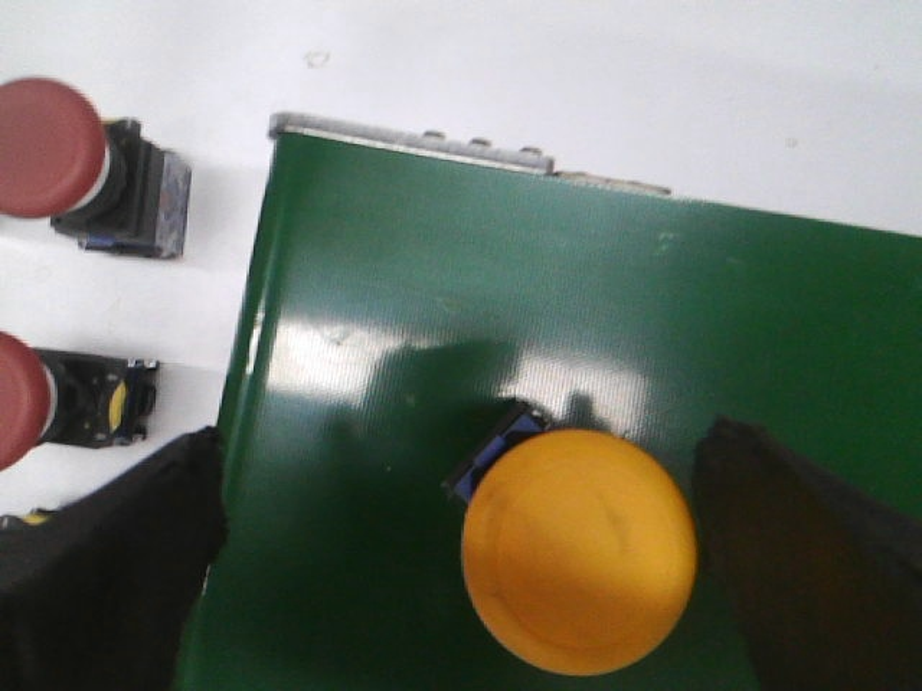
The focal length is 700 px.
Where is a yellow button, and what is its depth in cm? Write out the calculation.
Location: (581, 554)
Edge pixels: (463, 552), (695, 552)
Size in the image = 695 - 463 = 232 px
Real size: about 4.1 cm
Depth = focal length * real size / size in the image = 700 * 4.1 / 232 = 12.4 cm
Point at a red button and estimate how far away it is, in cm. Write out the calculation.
Location: (52, 136)
Edge pixels: (53, 81), (53, 213)
Size in the image = 213 - 81 = 132 px
Real size: about 3.5 cm
Depth = focal length * real size / size in the image = 700 * 3.5 / 132 = 18.6 cm
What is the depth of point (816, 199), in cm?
26.3
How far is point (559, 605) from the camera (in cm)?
12.2
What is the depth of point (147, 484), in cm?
8.6
